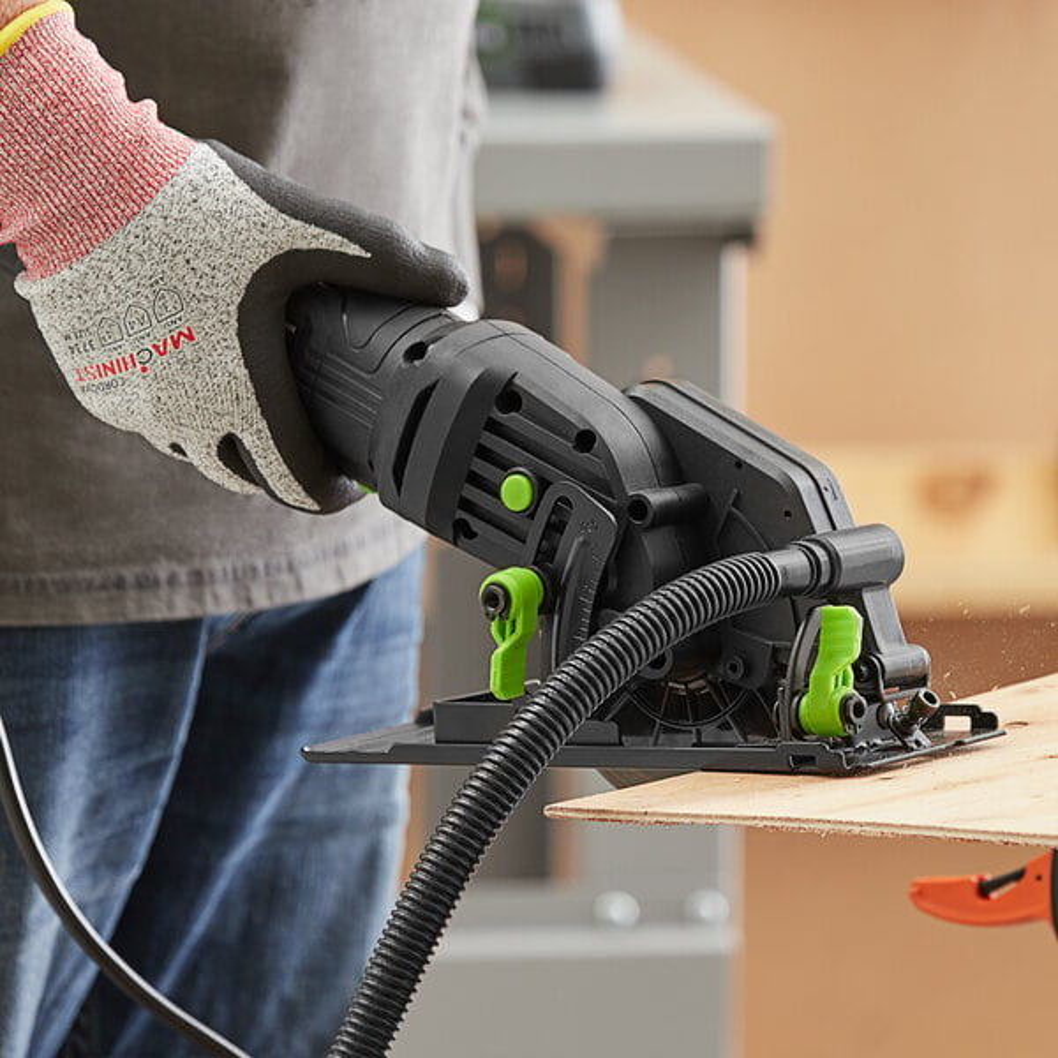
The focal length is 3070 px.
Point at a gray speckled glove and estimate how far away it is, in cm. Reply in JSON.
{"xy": [221, 320], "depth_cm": 137.7}
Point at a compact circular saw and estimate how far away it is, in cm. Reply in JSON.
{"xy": [612, 547], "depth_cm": 130.2}
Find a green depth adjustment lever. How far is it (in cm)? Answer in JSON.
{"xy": [833, 676], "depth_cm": 127.5}
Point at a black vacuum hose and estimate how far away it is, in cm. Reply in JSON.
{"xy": [533, 760], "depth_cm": 120.3}
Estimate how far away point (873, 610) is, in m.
1.309
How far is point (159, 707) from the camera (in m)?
1.673
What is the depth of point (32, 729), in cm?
162.6
